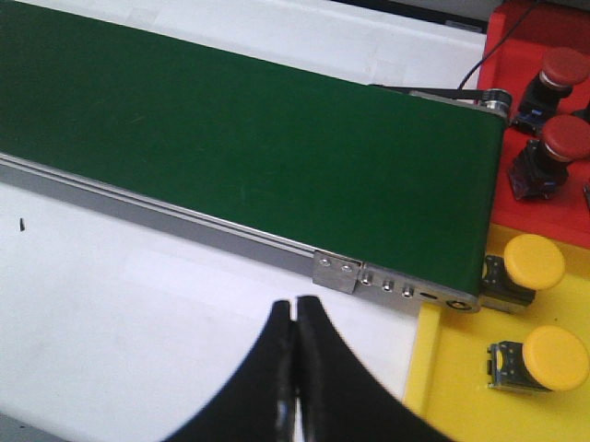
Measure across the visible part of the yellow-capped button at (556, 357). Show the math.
Physical size ≈ 3.7 cm
Edges: (535, 379), (577, 337)
Size in pixels = √((577 − 535)² + (379 − 337)²) = 59 px
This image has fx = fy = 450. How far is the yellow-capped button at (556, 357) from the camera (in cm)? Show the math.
Distance = focal length × physical size ÷ size in pixels = 450 × 3.7 ÷ 59 = 28.2 cm
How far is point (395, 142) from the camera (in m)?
0.35
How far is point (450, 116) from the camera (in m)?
0.36
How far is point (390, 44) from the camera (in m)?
0.48
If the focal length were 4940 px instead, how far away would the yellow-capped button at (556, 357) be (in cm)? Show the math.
Distance = focal length × physical size ÷ size in pixels = 4940 × 3.7 ÷ 59 = 309.8 cm
